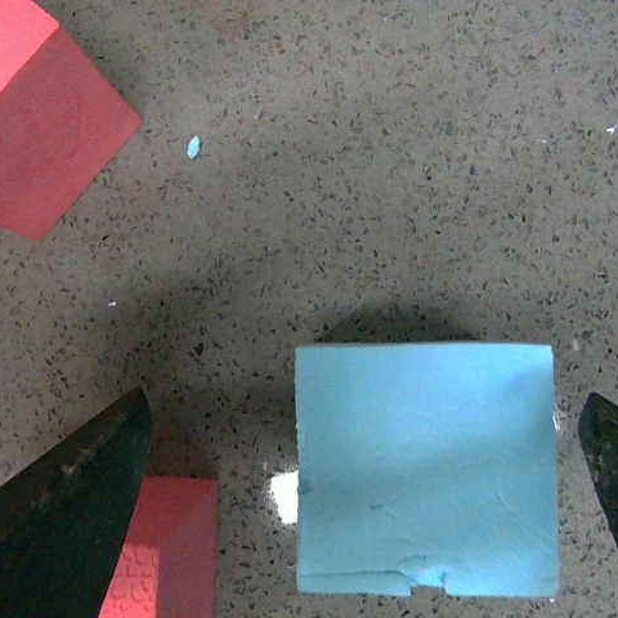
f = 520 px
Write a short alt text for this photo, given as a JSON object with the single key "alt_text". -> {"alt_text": "A top-down view of a light blue block and two partly visible red blocks on a speckled grey floor, with dark gripper fingers at the edges."}
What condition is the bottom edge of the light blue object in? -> Its bottom edge is chipped and cracked, with a small notch missing.
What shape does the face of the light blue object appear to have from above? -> Roughly square
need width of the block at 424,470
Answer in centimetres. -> about 5.7 cm
